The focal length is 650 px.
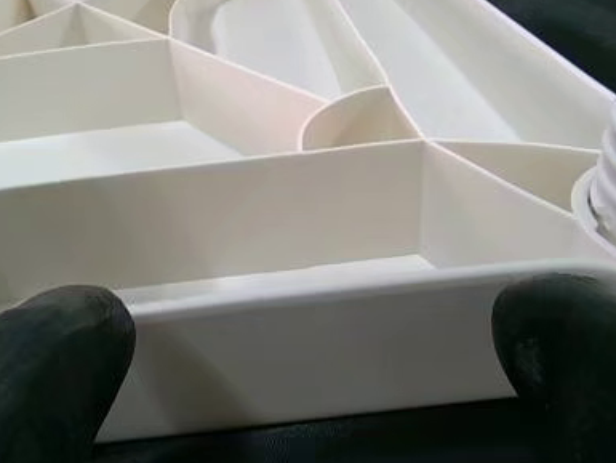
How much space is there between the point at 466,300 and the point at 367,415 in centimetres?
3.5

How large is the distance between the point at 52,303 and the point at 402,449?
0.245ft

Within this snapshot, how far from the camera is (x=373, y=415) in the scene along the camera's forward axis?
0.421 ft

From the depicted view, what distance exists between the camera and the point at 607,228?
11.2cm

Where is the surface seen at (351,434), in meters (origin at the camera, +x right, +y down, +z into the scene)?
(0.008, 0.039, 0.125)

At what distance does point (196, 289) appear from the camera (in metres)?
0.153

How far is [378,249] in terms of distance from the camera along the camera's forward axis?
0.155 m

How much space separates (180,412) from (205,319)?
1.06 inches

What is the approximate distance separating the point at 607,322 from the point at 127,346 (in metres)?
0.065

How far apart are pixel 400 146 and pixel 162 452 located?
0.080 meters

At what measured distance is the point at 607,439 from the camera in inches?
2.92

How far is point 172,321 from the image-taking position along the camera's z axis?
4.06 inches

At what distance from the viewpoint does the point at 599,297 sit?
0.082 meters

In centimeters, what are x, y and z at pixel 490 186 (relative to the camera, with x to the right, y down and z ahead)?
(3.6, -0.9, 13.1)

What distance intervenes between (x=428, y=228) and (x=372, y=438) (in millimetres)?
52

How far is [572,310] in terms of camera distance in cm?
8.3

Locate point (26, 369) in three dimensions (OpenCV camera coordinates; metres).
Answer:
(-0.030, 0.015, 0.066)

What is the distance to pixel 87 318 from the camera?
0.267 ft
